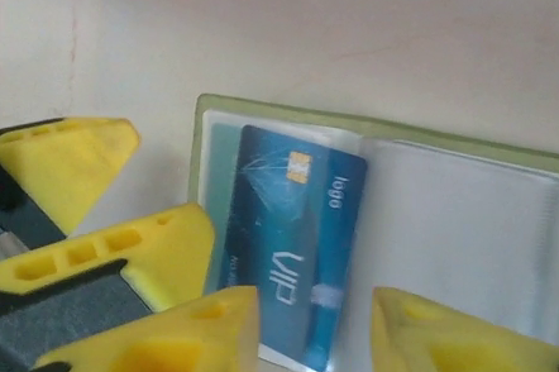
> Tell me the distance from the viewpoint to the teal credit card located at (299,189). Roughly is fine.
approximately 19 centimeters
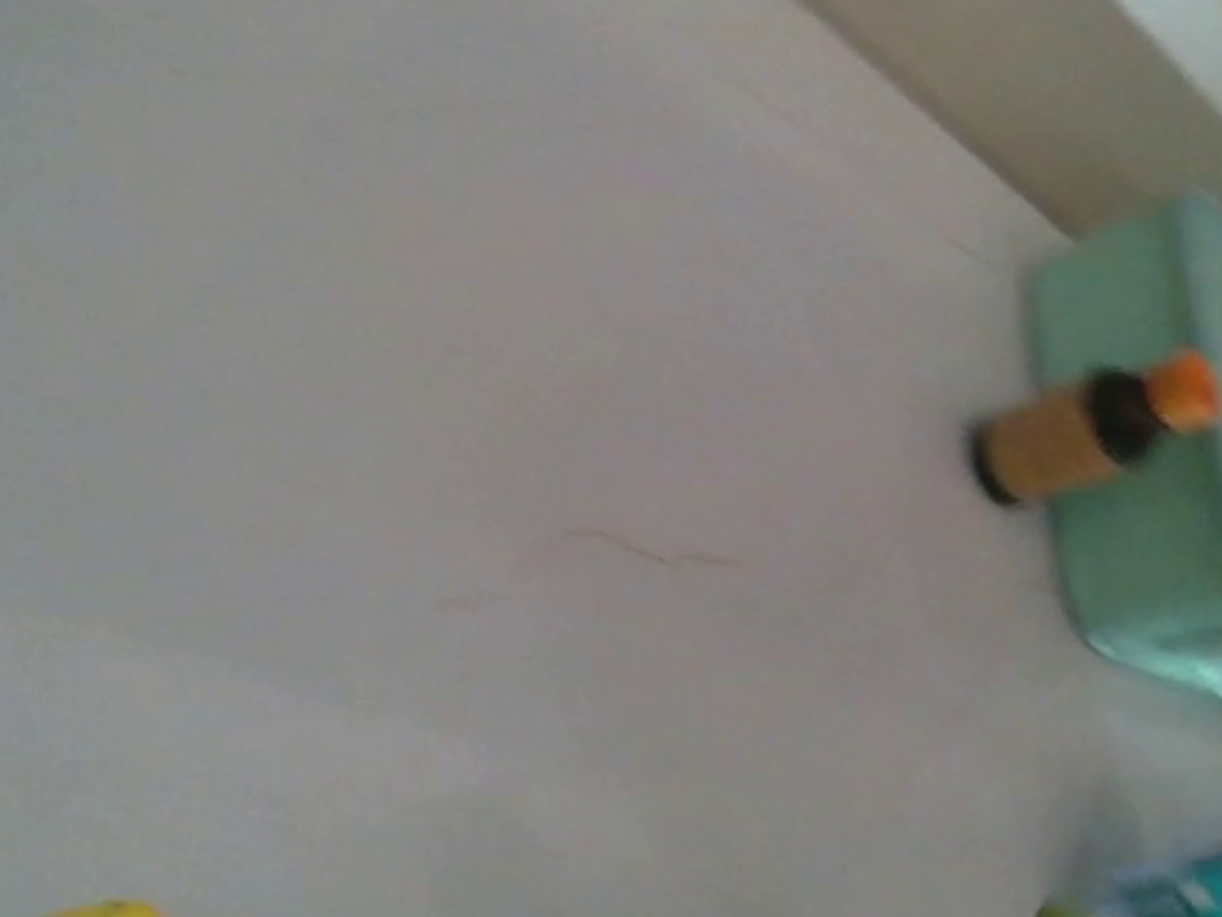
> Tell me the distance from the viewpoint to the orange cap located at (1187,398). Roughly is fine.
approximately 43 centimeters
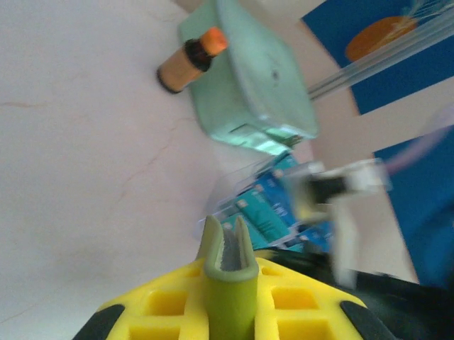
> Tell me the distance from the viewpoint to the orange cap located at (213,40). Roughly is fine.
approximately 33 centimeters
